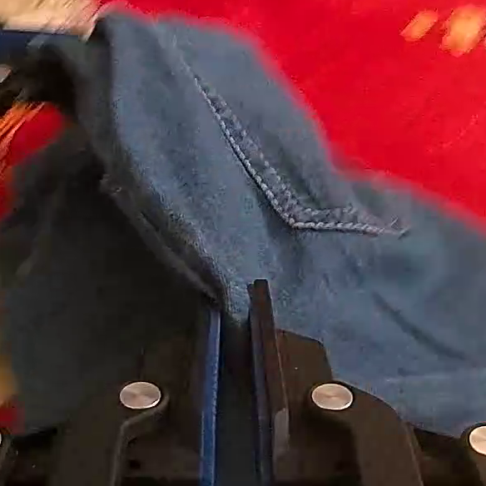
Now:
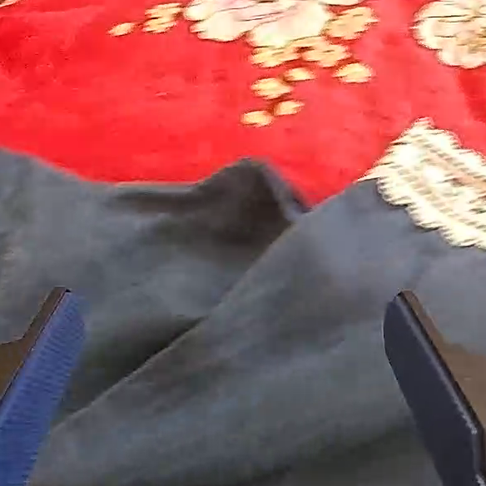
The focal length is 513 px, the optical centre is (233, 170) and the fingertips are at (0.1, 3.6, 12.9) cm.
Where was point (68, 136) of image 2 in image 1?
[355, 139]
